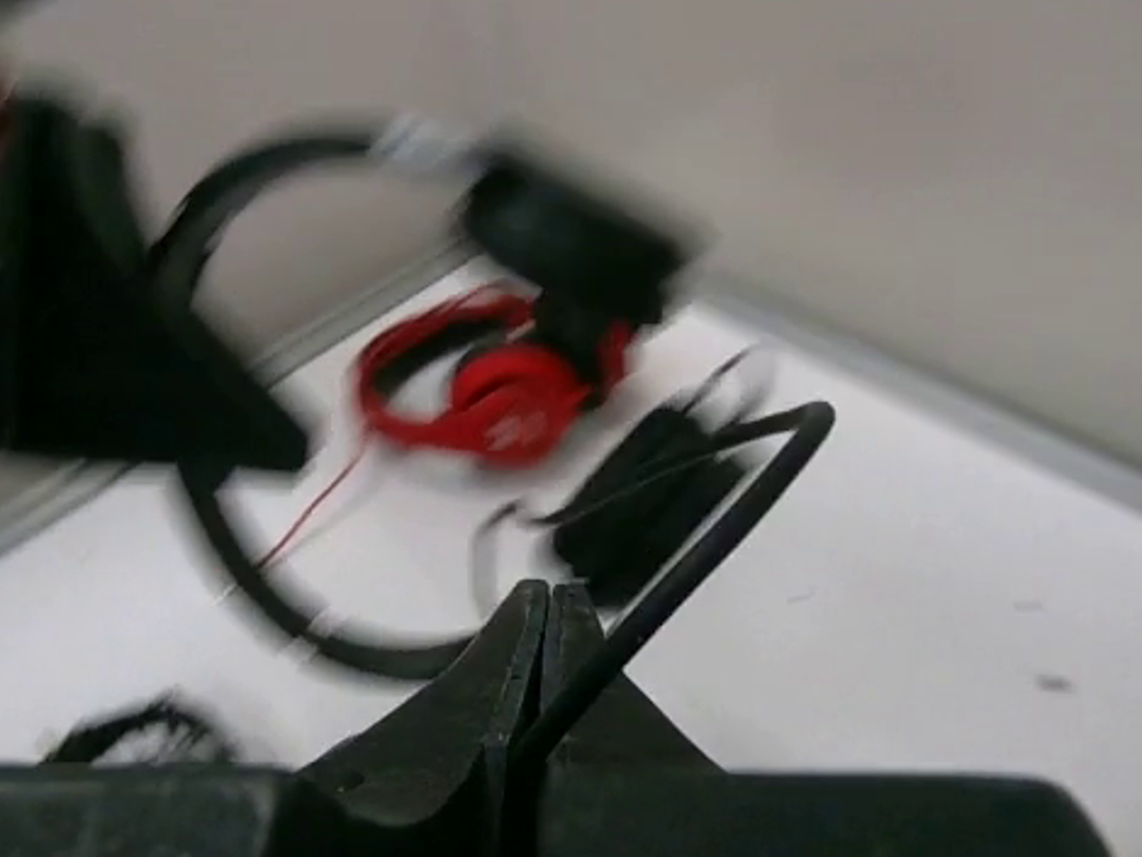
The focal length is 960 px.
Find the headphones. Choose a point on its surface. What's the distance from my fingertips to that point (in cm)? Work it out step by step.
Where the fingertips would meet: at (548, 605), depth: about 14.9 cm
Headphones: at (519, 393), depth: about 60.9 cm
Ahead = object depth - fingertip depth = 60.9 - 14.9 = 46.0 cm
Right of the fingertips: about -3.6 cm
Down from the fingertips: about -7.6 cm
Total distance = sqrt(ahead^2 + right^2 + down^2) = sqrt(46.0^2 + (-3.6)^2 + (-7.6)^2) = 46.8 cm
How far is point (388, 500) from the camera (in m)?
0.653
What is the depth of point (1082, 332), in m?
0.600
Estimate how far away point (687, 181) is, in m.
0.777
